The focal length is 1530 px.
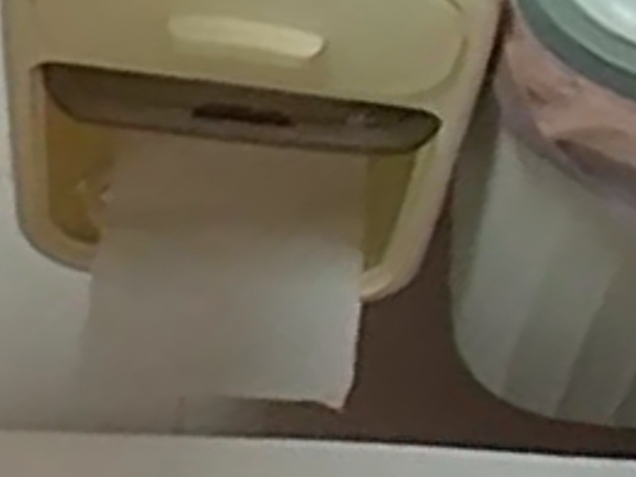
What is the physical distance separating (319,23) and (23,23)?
0.099 meters

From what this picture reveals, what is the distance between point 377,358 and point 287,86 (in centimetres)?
17.8

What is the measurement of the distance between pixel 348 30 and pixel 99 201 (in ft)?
0.616

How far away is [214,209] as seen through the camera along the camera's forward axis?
0.634 metres

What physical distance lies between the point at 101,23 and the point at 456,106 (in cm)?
12.6

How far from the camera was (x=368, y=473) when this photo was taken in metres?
0.499

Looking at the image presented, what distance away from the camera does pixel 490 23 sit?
0.486 meters

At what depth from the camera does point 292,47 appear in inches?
19.44

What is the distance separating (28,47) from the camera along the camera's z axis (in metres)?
0.508

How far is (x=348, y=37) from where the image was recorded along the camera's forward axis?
0.489 metres

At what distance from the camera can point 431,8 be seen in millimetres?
476

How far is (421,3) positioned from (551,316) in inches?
7.10

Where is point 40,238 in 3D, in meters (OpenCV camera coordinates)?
(-0.108, 0.000, 0.598)

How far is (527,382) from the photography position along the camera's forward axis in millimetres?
656

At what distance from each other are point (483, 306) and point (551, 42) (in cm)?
17.5

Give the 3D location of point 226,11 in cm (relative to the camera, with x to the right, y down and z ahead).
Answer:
(-2.9, -7.1, 47.5)

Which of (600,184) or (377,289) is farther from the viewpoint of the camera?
(377,289)

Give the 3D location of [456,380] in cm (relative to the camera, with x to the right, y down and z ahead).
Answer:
(6.0, 6.2, 67.1)

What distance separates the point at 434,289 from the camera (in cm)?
64.3

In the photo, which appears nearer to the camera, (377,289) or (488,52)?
(488,52)
